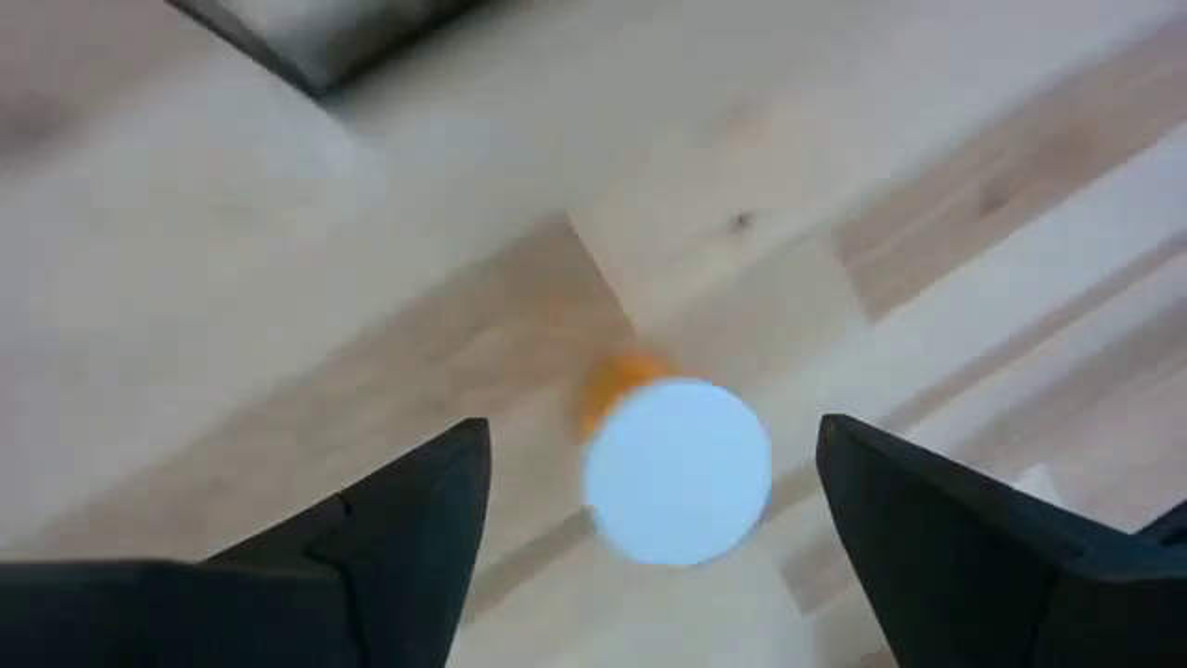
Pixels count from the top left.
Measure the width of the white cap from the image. 4.2 cm
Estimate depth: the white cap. 13.3 cm
